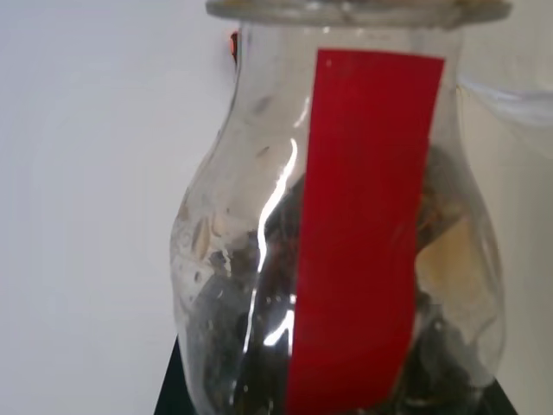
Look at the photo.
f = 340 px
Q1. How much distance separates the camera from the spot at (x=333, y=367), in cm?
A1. 6.6

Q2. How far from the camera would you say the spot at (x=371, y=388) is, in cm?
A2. 5.8

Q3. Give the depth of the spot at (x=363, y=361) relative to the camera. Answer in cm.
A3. 6.9

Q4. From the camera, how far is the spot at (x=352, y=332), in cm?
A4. 9.1

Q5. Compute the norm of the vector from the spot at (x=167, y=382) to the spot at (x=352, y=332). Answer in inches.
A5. 1.9

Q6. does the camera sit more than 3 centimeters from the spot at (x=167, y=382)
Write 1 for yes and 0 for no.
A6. 1

